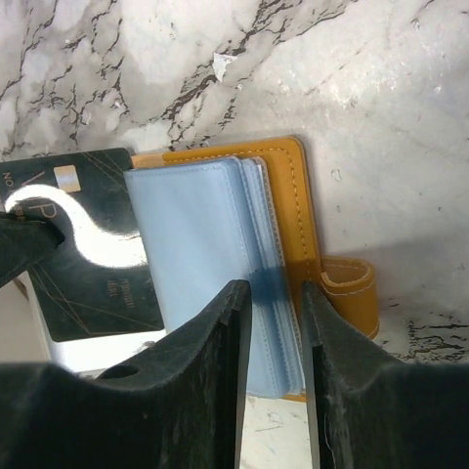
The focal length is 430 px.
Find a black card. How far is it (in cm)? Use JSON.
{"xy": [96, 293], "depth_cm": 18.4}
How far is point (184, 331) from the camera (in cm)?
9.7
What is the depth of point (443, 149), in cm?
11.7
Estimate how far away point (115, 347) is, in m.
0.193
